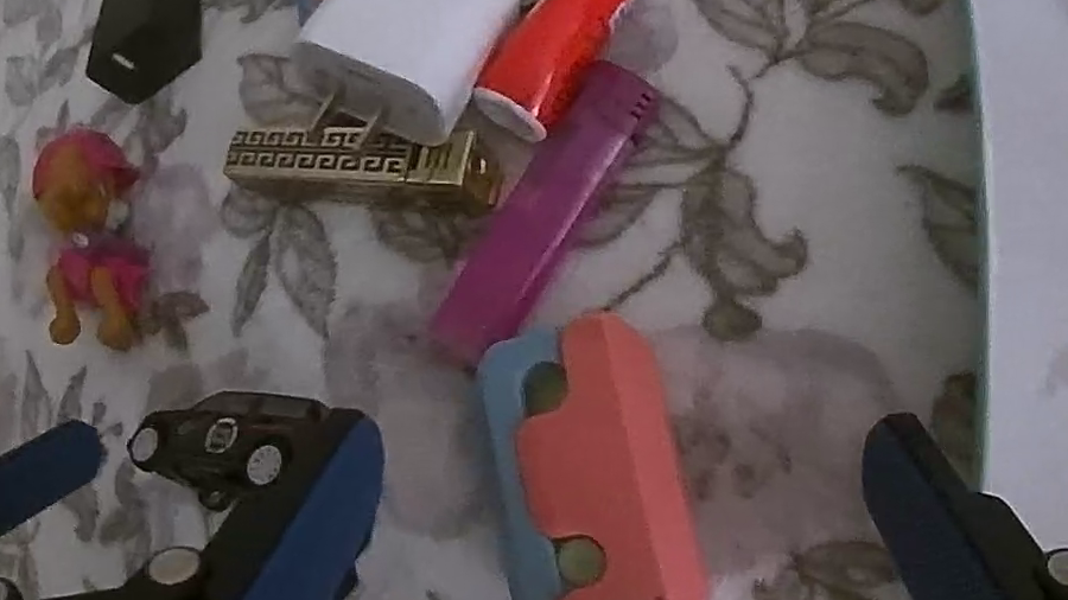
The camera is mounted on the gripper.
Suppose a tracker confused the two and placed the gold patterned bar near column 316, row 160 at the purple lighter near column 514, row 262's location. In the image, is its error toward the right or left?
right
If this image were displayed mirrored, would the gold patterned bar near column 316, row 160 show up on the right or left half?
right
